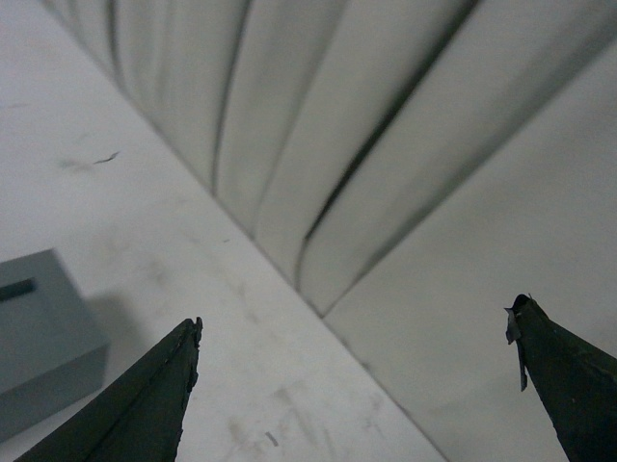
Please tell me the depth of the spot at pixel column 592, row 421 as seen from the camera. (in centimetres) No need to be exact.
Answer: Its depth is about 8 cm.
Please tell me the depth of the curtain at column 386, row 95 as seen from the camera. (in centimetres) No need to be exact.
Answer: Its depth is about 27 cm.
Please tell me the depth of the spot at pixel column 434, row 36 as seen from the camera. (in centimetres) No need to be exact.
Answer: Its depth is about 23 cm.
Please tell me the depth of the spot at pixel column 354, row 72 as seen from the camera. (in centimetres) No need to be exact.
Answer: Its depth is about 27 cm.
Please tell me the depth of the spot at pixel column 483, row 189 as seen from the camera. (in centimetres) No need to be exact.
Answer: Its depth is about 24 cm.
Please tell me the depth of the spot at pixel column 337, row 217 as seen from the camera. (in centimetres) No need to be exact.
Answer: Its depth is about 34 cm.
